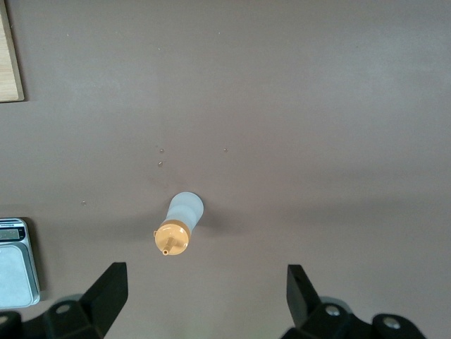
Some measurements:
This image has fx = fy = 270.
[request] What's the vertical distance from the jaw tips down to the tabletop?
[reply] The tips are 16.0 inches up.
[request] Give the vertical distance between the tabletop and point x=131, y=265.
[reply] Its height is 0.0 inches.
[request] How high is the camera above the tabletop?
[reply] It's 21.9 inches up.
